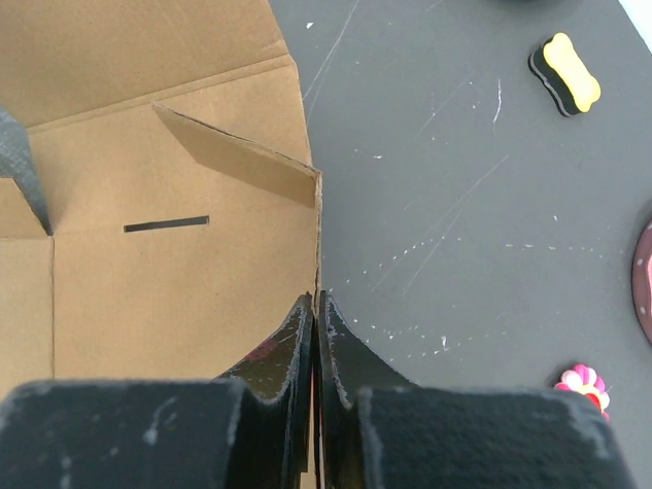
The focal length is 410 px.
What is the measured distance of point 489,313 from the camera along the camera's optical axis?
347 millimetres

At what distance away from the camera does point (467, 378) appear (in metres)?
0.336

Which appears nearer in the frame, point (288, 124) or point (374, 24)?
point (288, 124)

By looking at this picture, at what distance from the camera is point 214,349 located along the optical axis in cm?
19.6

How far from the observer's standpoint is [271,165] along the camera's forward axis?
17.0 centimetres

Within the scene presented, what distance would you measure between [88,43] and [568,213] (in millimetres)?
396

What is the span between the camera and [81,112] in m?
0.218

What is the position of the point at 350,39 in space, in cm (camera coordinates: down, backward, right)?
(-16.2, -31.8, 1.9)

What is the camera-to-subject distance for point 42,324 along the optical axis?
0.230 m

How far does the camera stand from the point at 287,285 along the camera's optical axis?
0.186 metres

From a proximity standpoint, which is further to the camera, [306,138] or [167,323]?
[167,323]

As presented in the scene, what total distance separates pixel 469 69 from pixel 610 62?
0.176m

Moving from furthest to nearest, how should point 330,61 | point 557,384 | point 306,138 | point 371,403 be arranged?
1. point 557,384
2. point 330,61
3. point 306,138
4. point 371,403

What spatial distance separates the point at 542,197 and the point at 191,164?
1.035ft

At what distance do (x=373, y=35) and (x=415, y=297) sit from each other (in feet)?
0.701

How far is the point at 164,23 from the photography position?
169 millimetres

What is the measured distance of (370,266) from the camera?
1.030 feet

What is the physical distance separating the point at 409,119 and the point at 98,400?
33.2 cm

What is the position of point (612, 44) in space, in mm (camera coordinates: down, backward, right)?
(-205, -410, 293)

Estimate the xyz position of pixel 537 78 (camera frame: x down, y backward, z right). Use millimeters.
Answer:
(-156, -376, 198)

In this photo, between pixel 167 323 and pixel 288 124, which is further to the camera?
pixel 167 323

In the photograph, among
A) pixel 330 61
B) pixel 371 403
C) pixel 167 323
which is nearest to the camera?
pixel 371 403

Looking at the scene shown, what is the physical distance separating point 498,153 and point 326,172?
16.4 centimetres
